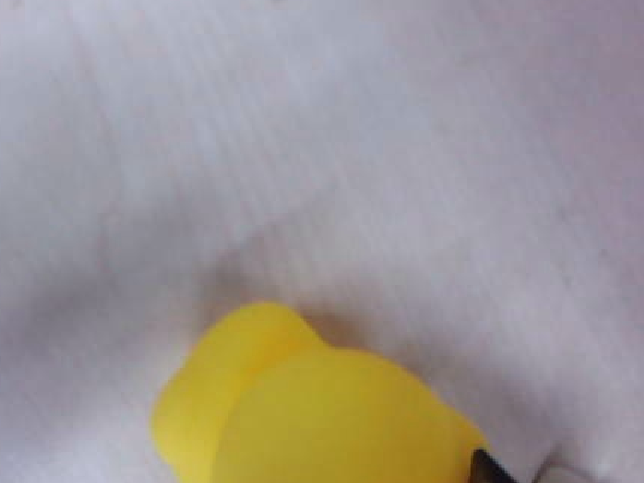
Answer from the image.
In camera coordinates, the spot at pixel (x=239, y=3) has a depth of 5.4 inches.
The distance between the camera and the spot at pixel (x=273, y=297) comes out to 5.4 inches.
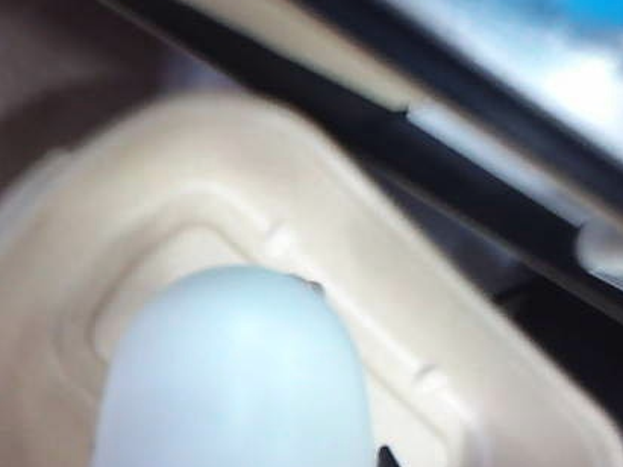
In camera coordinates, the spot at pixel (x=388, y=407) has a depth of 9.2 inches.
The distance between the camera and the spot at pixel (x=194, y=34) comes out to 6.8 inches.
